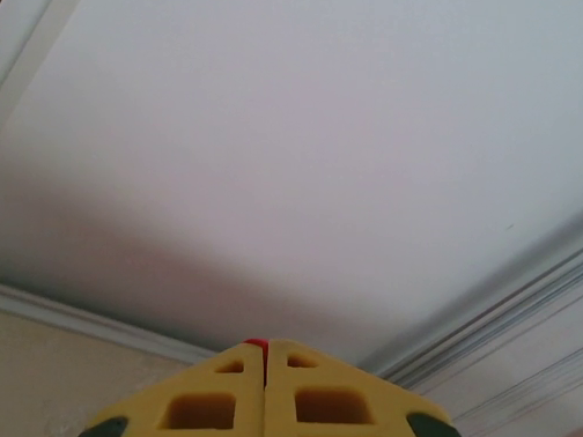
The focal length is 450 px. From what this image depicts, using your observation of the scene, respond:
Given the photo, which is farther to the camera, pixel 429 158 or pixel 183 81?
pixel 429 158

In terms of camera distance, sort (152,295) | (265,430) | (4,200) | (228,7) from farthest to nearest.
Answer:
(152,295) > (4,200) > (228,7) > (265,430)

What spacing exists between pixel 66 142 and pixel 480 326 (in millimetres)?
863

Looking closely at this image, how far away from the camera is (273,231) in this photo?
768 millimetres

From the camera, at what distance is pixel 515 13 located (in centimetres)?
59.8

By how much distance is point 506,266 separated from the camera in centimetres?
98.2

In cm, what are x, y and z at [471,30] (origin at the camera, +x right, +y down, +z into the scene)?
(23.8, -24.9, 60.0)

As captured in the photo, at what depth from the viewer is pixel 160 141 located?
60.4 centimetres

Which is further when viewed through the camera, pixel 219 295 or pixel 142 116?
pixel 219 295

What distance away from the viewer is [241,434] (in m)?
0.062

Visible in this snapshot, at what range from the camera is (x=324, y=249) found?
828 millimetres

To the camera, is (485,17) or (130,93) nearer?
(130,93)

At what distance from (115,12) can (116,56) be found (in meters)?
0.051

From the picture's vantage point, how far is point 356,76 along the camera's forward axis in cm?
60.8

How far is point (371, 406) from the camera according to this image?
0.069 m

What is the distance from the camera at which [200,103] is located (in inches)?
22.82

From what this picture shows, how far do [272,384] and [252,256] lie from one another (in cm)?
72.6

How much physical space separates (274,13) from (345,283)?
55.2 centimetres

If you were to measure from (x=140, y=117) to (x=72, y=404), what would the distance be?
15.65 inches

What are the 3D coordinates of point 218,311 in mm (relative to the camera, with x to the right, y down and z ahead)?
(-143, 180, 877)

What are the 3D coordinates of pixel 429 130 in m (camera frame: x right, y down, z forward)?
(0.211, -0.136, 0.699)

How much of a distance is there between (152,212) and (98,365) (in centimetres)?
24.3

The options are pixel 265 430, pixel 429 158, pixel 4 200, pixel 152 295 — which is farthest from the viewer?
pixel 152 295
